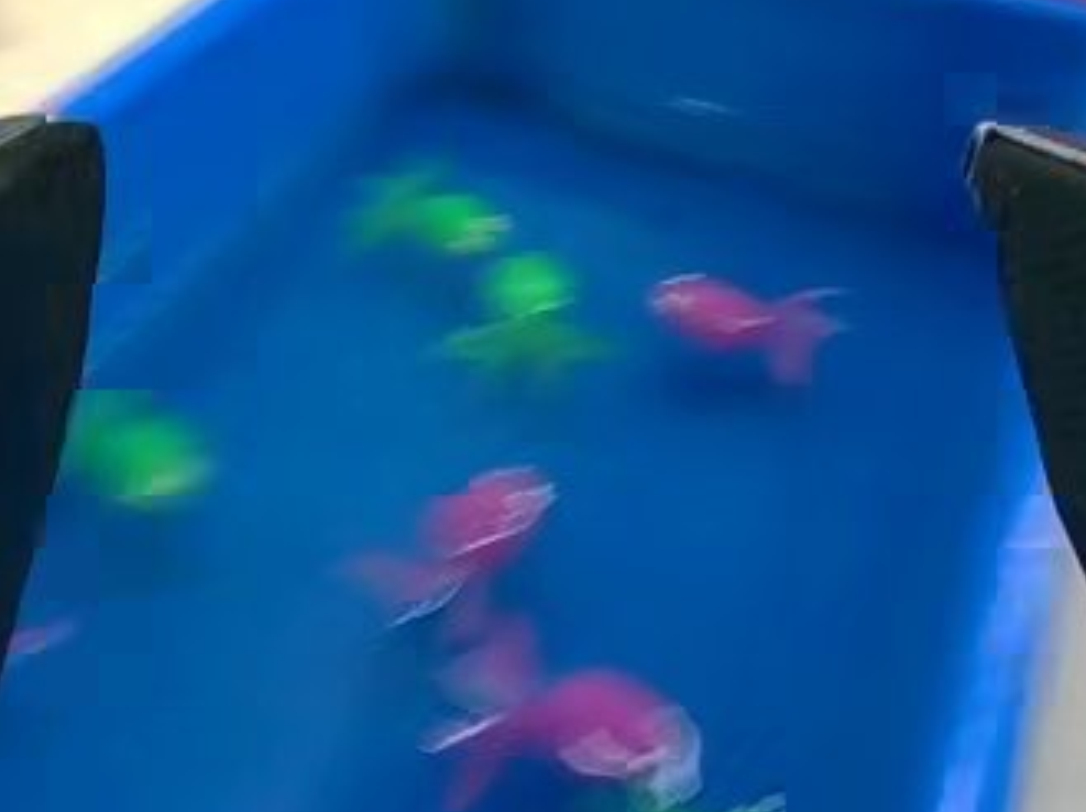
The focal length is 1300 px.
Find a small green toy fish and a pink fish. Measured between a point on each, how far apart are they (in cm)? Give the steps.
Small green toy fish: at (143, 453), depth ~ 25.5 cm
Pink fish: at (714, 315), depth ~ 29.0 cm
Gap in the image plane ~ 12.2 cm
Depth gap = 29.0 - 25.5 = 3.5 cm
Distance = sqrt(gap in the image plane**2 + depth gap**2) = sqrt(12.2**2 + 3.5**2) = 12.7 cm
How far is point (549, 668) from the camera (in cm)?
21.9
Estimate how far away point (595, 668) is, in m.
0.22
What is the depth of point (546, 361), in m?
0.28
